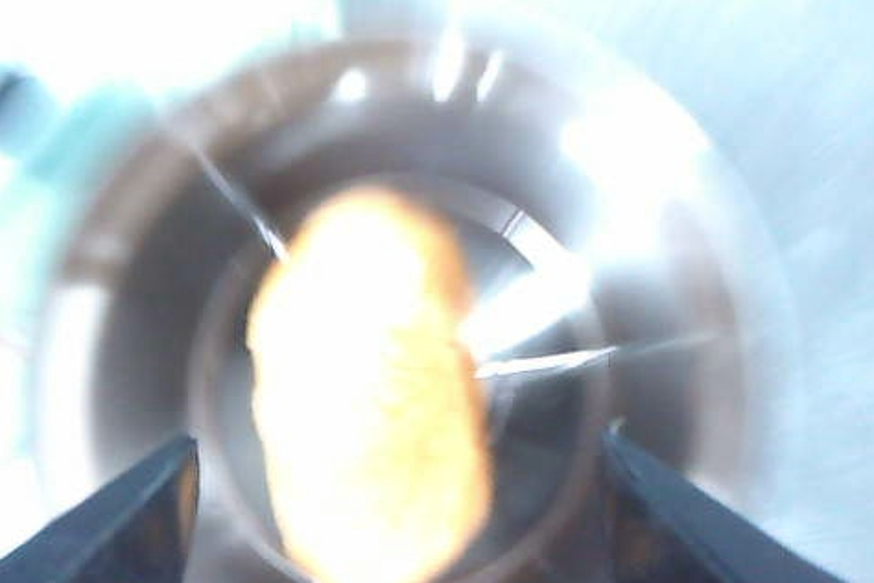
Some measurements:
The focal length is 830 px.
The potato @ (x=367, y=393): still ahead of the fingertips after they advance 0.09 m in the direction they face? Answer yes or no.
No.
